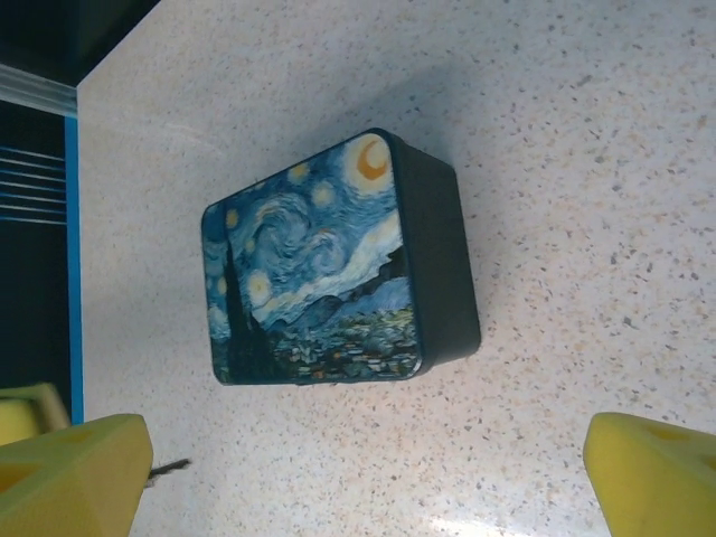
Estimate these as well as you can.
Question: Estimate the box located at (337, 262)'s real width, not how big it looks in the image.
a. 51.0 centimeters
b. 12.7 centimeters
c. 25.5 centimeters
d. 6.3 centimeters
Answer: b

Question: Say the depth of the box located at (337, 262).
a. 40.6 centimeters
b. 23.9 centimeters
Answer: b

